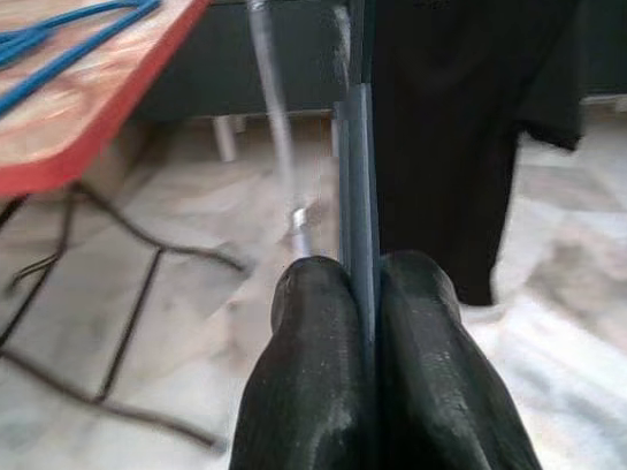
Less than 4 cm from the camera: is that where pixel 407,347 is? Nope.
Who's closer to the camera, pixel 498,228 or pixel 261,33? pixel 261,33
Is it the case that pixel 518,113 is closer to the camera than pixel 387,313? Nope.
Pixel 519,96 or pixel 211,424: which one is nearer the camera? Pixel 519,96 is closer to the camera.
